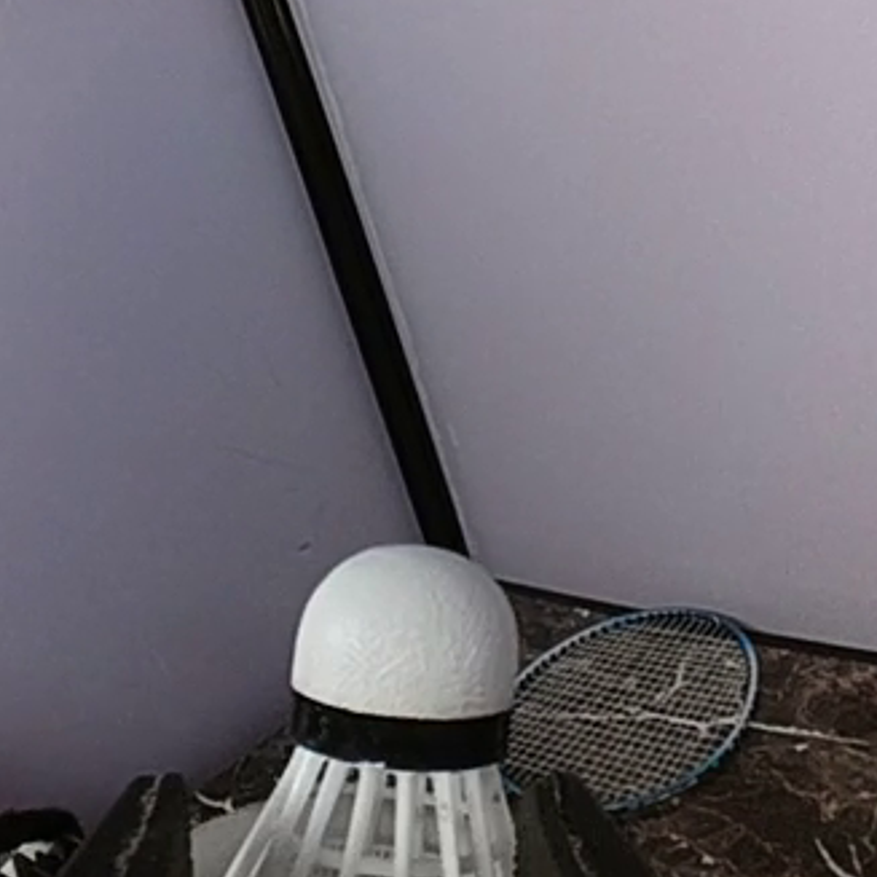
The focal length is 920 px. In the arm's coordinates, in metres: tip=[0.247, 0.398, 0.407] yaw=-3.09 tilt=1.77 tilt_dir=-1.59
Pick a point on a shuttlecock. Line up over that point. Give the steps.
Shuttlecock: pixel (403, 650)
Where the gripper would land: (354, 817)
Gap right in the picture ≈ 0.011 m
Gap up in the picture ≈ 0.007 m
Picture right, in the arm's axes = (cos(yaw), sin(yaw)) = (cos(-3.09), sin(-3.09)) = (-0.999, -0.052)
Picture up, in the arm's axes = (-sin(yaw), cos(yaw)) = (0.052, -0.999)
Move = gap right * picture right + gap up * picture up = 0.011 * (-0.999, -0.052) + 0.007 * (0.052, -0.999) = (-0.011, -0.008) m
Goal = tip + move = (0.247, 0.398) + (-0.011, -0.008) = (0.236, 0.390) m
Length of the move = sqrt((-0.011)^2 + (-0.008)^2) = 0.014 m
Lined up already (within 0.02 m)? 0.014 < 0.02, so yes
